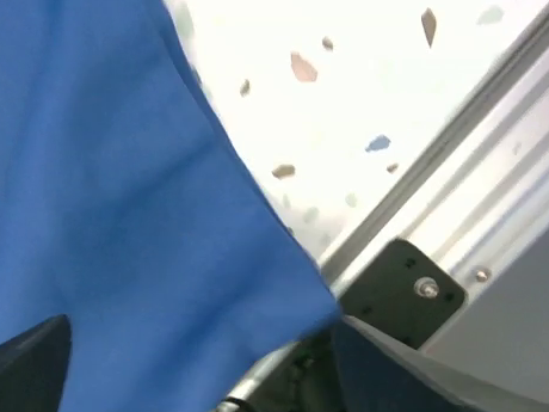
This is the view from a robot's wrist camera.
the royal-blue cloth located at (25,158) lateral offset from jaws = 0.096 m left
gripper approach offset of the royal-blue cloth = 0.126 m
